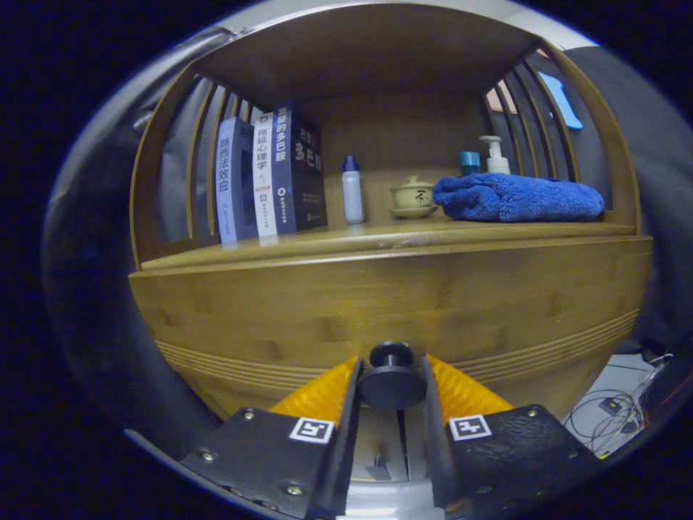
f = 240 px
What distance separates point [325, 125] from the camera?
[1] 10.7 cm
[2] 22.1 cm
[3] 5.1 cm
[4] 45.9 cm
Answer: 4
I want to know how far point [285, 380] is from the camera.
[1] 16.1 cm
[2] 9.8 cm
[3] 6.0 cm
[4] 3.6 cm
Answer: 1
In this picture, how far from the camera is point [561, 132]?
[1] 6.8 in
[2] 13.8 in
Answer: 1
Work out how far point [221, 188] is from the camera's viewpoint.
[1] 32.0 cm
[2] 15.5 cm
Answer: 1
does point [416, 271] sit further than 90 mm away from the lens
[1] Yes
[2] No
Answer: 1
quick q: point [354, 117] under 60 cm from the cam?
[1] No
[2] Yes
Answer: 2
